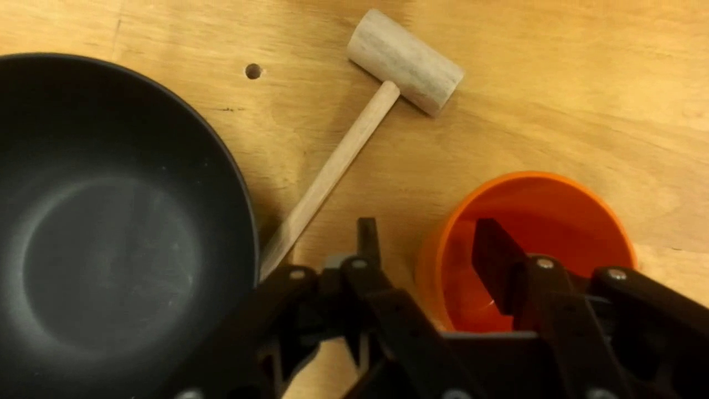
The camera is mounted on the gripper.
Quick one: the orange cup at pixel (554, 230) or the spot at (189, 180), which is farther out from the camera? The spot at (189, 180).
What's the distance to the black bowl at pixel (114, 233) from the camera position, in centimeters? 21.9 centimeters.
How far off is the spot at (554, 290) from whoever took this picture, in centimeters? 10.6 centimeters.
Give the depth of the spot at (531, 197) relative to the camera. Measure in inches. 6.8 inches.
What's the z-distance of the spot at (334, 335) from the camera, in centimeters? 12.1 centimeters.
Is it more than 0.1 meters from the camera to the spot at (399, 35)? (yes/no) Yes.
